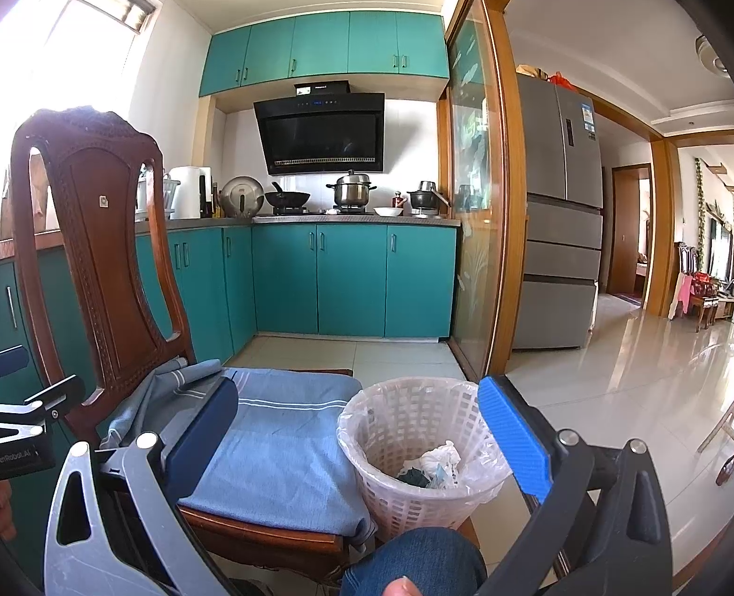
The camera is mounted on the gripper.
Input: As seen in the photo, which lies farther from the camera: the point at (x=440, y=347) or the point at (x=167, y=347)?
Output: point at (x=440, y=347)
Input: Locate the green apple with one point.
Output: not visible
Input: trash visible?
Output: yes
Input: how far away is the point at (x=155, y=246) from the grey fridge at (x=562, y=216)
Answer in cm. Digits only.
Output: 200
